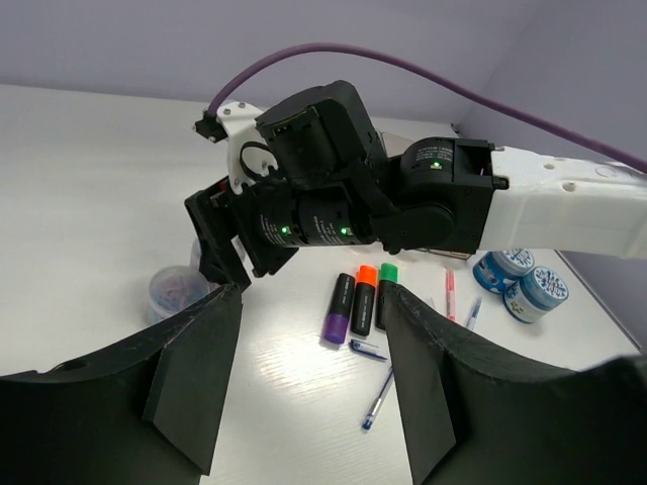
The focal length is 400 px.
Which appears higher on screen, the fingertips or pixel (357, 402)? the fingertips
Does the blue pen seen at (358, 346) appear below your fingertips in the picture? yes
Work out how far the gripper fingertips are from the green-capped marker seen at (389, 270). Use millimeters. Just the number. 424
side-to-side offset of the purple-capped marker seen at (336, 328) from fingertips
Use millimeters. right: 18
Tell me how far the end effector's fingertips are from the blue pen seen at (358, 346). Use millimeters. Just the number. 348
